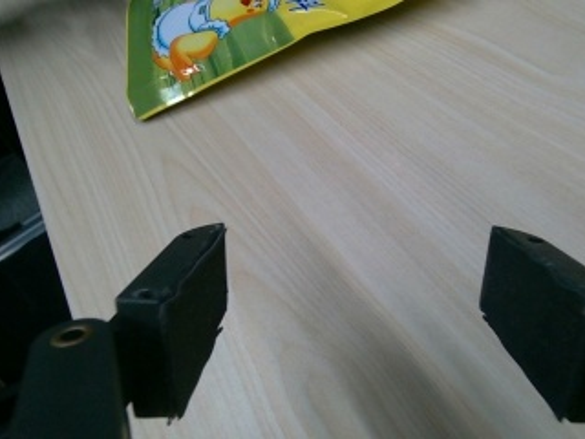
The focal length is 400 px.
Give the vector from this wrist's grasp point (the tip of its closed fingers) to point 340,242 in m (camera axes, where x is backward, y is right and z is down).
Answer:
(-0.044, 0.004, 0.002)

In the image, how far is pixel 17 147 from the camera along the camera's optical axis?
1.206 meters

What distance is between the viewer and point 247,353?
14.4 centimetres

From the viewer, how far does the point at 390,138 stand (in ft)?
0.572

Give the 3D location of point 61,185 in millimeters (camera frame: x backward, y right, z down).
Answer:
(-225, -127, -19)

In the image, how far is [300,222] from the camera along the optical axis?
166 millimetres

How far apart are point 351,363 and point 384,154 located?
0.088 m

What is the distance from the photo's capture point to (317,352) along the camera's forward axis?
13.7 cm

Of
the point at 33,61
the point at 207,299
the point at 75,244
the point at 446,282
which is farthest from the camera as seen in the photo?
the point at 33,61

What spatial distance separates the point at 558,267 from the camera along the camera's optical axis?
70 millimetres

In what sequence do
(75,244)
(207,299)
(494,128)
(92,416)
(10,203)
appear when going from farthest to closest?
(10,203), (75,244), (494,128), (207,299), (92,416)

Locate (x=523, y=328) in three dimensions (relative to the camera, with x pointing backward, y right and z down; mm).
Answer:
(-78, 47, 22)

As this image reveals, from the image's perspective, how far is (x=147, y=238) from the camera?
0.187 meters

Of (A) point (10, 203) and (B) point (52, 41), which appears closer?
(B) point (52, 41)

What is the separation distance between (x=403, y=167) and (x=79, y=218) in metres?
0.161

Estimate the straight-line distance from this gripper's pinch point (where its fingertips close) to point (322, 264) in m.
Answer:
0.043

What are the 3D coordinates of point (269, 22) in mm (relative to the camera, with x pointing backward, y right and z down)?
(-216, -12, -107)

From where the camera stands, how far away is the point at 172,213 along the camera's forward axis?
190mm

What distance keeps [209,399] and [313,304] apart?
49mm

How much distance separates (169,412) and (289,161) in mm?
130

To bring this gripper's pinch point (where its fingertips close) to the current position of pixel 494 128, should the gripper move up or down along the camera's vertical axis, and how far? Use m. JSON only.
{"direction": "up", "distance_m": 0.044}

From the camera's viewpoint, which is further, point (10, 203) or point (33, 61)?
point (10, 203)

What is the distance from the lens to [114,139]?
0.763 feet

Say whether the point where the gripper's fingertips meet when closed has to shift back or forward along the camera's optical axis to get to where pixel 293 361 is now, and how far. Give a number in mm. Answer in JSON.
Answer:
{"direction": "forward", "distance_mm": 26}

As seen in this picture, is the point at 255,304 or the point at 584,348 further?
the point at 255,304

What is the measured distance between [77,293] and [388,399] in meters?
0.141

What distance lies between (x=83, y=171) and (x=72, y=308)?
0.273 feet
